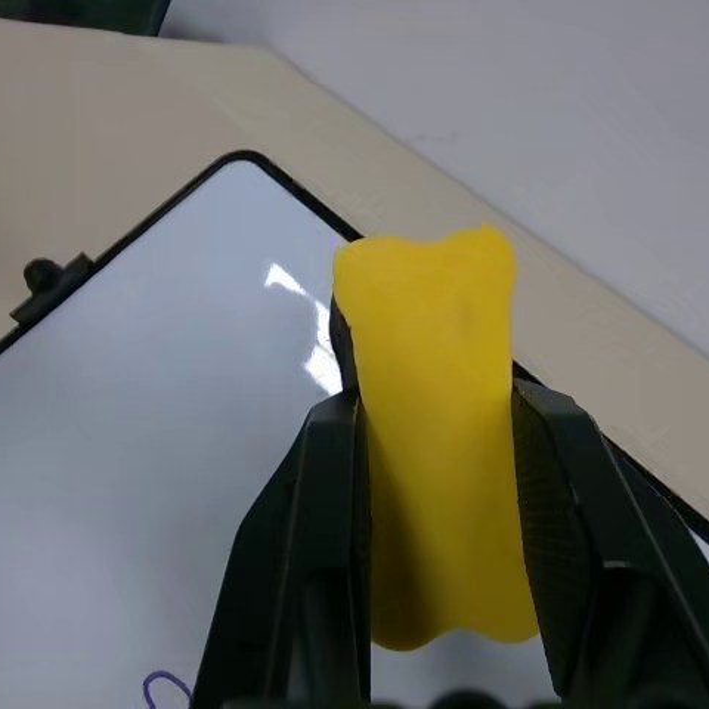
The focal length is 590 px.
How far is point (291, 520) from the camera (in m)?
0.07
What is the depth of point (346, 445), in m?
0.07
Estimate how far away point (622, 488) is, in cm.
6.8
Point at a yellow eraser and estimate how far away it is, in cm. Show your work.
Location: (439, 430)
Edges: (421, 243), (451, 632)
Span in pixels = √((451 - 421)² + (632 - 243)²) = 390 px
Physical span ≈ 6.3 cm
Depth = focal length · physical span / span in pixels = 590 · 6.3 / 390 = 9.5 cm
